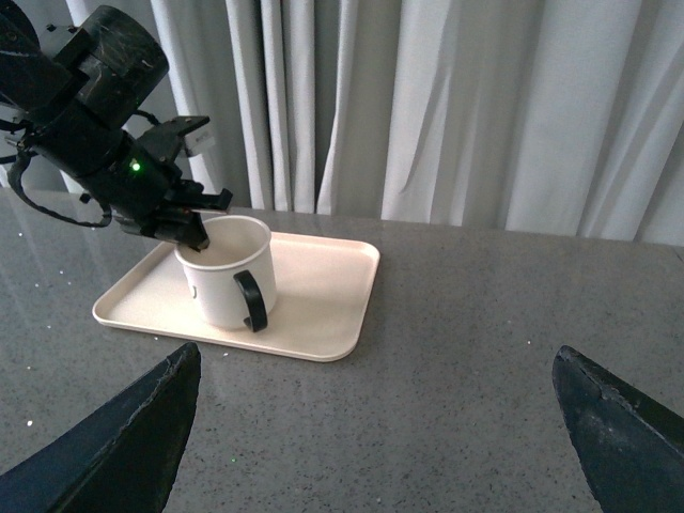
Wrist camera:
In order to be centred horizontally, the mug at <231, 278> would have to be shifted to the right.
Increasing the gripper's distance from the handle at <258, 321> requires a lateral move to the right.
